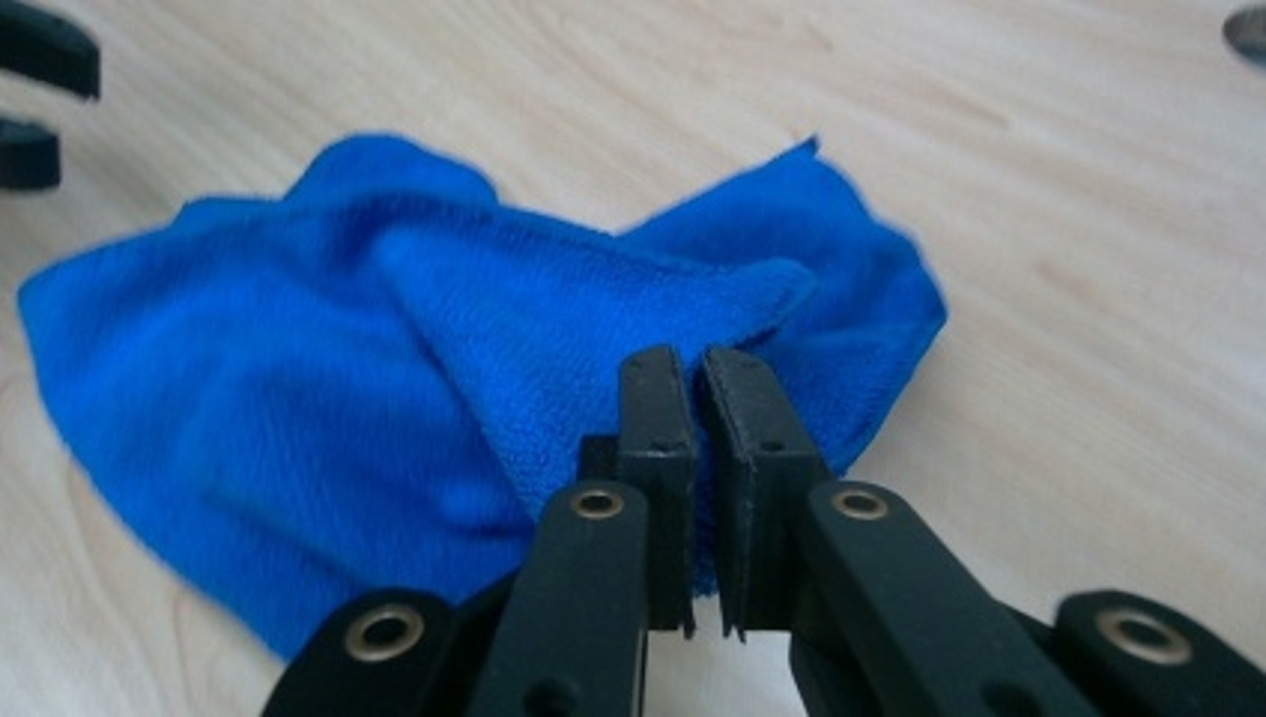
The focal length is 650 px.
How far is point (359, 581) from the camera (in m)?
0.12
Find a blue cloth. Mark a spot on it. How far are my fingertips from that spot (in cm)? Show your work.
Where the fingertips would meet: pixel (683, 395), depth ≈ 11.2 cm
Blue cloth: pixel (326, 357), depth ≈ 14.6 cm
Forward = object depth - fingertip depth = 14.6 - 11.2 = 3.4 cm
Right of the fingertips ≈ -7.7 cm
Down from the fingertips ≈ -0.7 cm
Total distance = √(forward² + right² + down²) = √(3.4² + (-7.7)² + (-0.7)²) = 8.4 cm
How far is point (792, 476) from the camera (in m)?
0.08
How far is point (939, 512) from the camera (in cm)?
16.1
